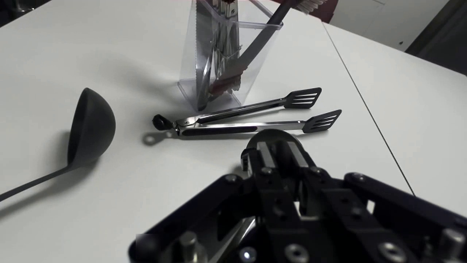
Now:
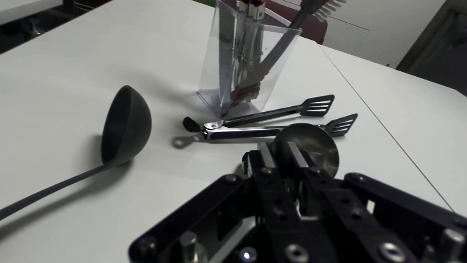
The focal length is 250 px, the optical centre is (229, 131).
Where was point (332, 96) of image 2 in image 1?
[319, 89]
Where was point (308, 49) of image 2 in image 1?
[309, 28]
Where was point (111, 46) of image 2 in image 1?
[93, 28]
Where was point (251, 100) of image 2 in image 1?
[233, 92]
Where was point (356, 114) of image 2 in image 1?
[339, 110]
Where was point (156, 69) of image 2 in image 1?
[138, 55]
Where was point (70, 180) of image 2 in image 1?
[30, 183]
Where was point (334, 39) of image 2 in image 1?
[345, 13]
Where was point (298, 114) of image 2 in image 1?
[282, 106]
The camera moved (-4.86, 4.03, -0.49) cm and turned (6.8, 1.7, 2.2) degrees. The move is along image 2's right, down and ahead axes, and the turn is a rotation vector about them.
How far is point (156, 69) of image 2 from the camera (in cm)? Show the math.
Match in image 1: (138, 55)
Lens distortion: small
With the camera's turn undone = (138, 55) rotated by (-6.8, -1.7, -2.2) degrees = (130, 89)
Shift in x = 130 - 156 = -26 px
Pixels from centre = 130 - 229 = -99 px
Depth = (focal length * move right - pixels from centre * move ahead) / shift = (250 * (-4.86) - (-99) * (-0.49)) / (-26) = (-1215 - 48.51) / (-26) = -1263.51 / (-26) = 48.6 cm
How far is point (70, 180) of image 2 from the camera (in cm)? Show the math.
Match in image 1: (30, 183)
Lens distortion: small
With the camera's turn undone = (30, 183) rotated by (-6.8, -1.7, -2.2) degrees = (13, 225)
Shift in x = 13 - 70 = -57 px
Pixels from centre = 13 - 229 = -216 px
Depth = (focal length * move right - pixels from centre * move ahead) / shift = (250 * (-4.86) - (-216) * (-0.49)) / (-57) = (-1215 - 105.84) / (-57) = -1320.84 / (-57) = 23.2 cm
